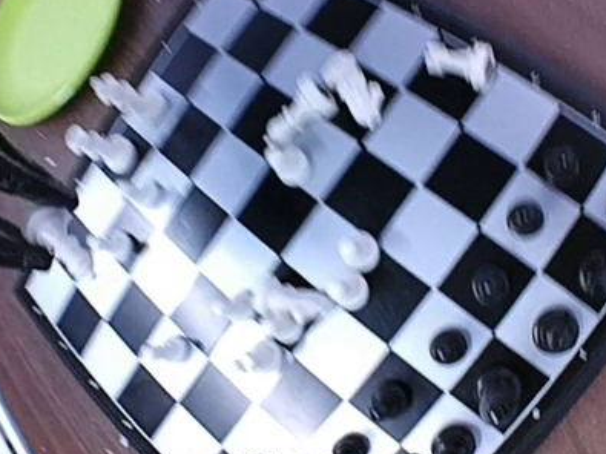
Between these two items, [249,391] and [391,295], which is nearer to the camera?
[391,295]

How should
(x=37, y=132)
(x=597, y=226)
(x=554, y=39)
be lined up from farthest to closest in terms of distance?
(x=37, y=132) → (x=554, y=39) → (x=597, y=226)

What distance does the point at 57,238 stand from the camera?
172 mm

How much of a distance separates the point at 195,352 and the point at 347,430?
84 mm

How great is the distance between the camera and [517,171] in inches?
8.05

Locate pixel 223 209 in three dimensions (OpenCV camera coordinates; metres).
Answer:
(-0.039, -0.008, 0.253)

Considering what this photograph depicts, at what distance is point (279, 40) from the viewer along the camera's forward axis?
251mm

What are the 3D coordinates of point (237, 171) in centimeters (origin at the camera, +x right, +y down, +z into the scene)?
(-3.2, -2.7, 25.2)

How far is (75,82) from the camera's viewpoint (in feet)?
0.992

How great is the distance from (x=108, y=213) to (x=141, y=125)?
0.175 ft

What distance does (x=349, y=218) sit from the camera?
23.0 centimetres

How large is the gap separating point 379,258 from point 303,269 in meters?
0.035

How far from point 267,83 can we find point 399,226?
97mm

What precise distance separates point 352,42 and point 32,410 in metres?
0.313

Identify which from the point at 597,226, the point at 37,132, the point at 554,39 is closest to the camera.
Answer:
the point at 597,226

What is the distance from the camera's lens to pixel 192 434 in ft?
0.816

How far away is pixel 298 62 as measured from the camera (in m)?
0.247

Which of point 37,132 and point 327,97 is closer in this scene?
point 327,97

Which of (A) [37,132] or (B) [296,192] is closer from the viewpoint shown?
(B) [296,192]

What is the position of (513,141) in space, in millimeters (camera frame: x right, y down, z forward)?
(89, -35, 206)

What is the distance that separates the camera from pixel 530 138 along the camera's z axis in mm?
204

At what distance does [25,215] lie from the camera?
0.332m

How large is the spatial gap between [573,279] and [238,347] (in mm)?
153
